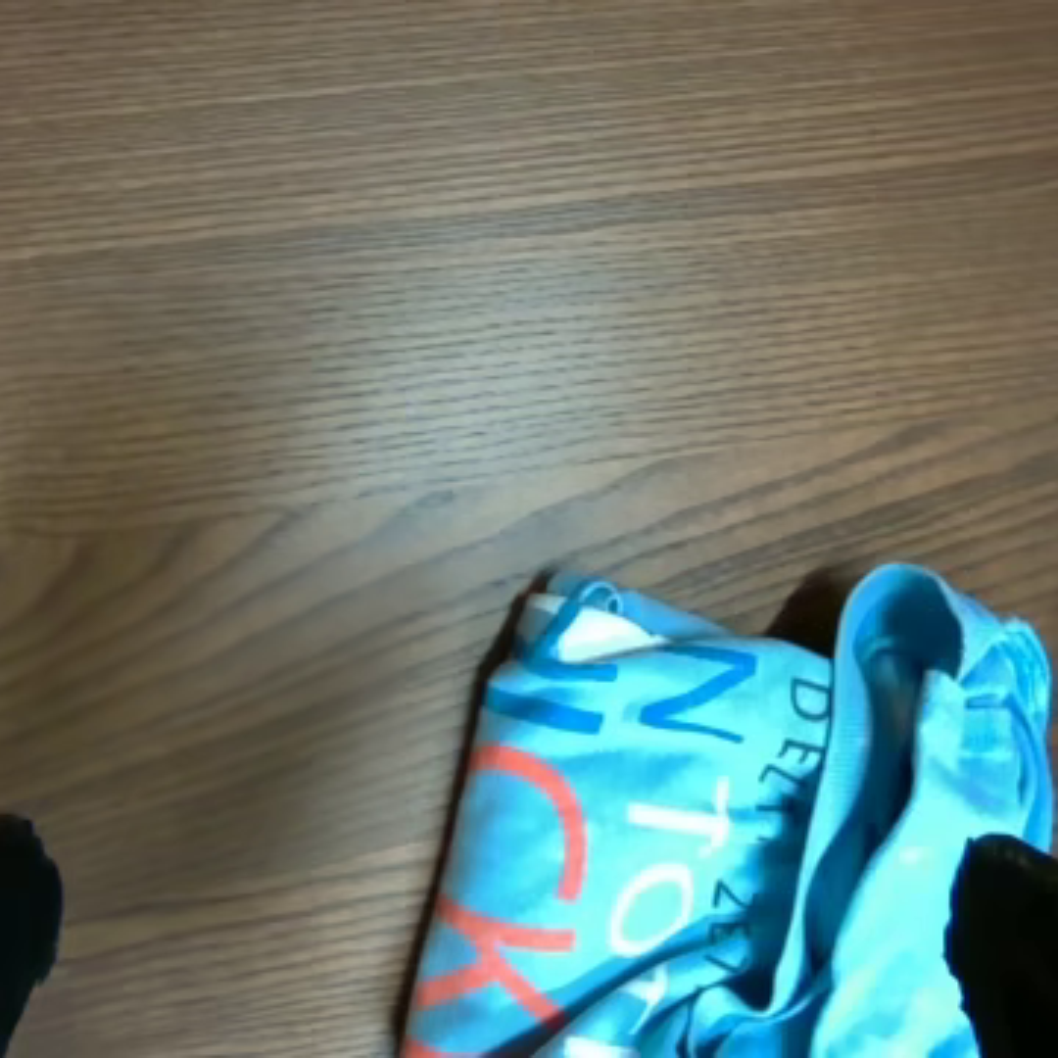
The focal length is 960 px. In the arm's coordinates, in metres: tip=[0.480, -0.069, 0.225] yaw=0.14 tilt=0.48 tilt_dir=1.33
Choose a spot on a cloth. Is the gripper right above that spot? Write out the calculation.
Cloth: at (697, 768)
Spot straight below the gripper: (368, 619)
Offset right in the picture ≈ 0.101 m
Offset up in the picture ≈ -0.044 m
Picture right, in the arm's axes = (cos(yaw), sin(yaw)) = (cos(0.14), sin(0.14)) = (0.990, 0.140)
Picture up, in the arm's axes = (-sin(yaw), cos(yaw)) = (-0.140, 0.990)
Move = offset right · picture right + offset up · picture up = 0.101 · (0.990, 0.140) + (-0.044) · (-0.140, 0.990) = (0.106, -0.029) m
Goal = tip + move = (0.480, -0.069) + (0.106, -0.029) = (0.586, -0.098) m
Length of the move = √(0.106² + (-0.029)²) = 0.110 m
Lined up (within 0.02 m)? 0.110 ≥ 0.02, so no
